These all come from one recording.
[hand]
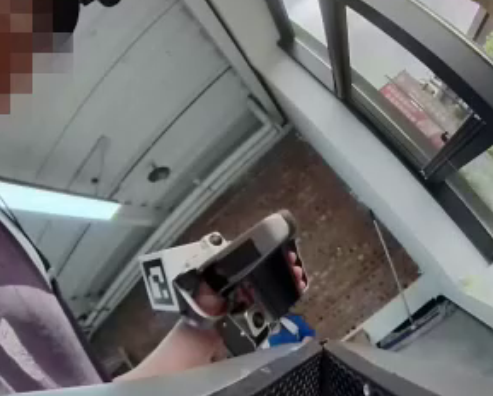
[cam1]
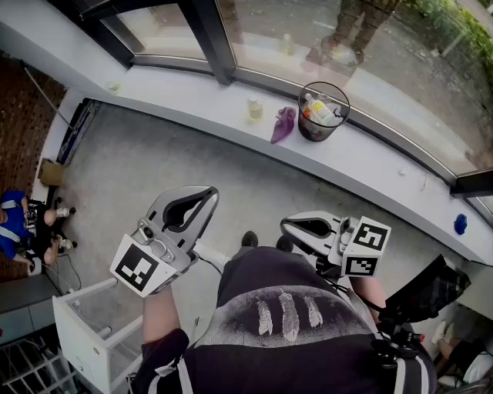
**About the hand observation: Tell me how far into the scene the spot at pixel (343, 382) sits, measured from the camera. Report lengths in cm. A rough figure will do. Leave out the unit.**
8

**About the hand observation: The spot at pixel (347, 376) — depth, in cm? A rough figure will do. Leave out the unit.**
8

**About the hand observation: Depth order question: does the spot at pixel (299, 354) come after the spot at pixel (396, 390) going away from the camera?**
Yep

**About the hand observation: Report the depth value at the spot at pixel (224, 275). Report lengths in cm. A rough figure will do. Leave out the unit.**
25

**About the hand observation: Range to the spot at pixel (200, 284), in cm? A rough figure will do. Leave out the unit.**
26

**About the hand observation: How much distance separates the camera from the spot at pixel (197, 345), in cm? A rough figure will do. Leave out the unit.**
29

